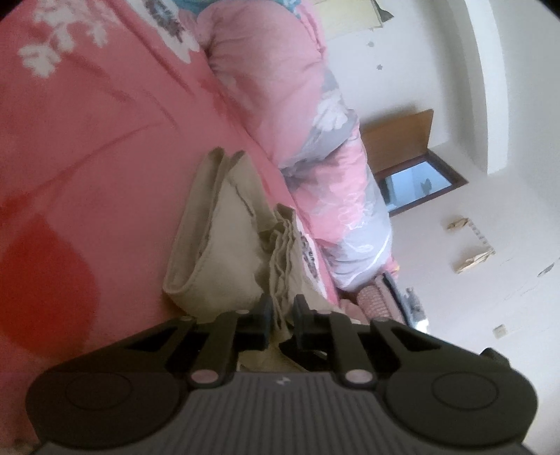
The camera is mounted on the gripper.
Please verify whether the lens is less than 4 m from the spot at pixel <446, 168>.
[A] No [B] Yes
B
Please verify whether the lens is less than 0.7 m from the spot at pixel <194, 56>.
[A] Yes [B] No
A
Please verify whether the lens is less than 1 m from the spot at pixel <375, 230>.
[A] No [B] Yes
B
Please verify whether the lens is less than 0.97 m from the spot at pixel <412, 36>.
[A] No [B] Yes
A
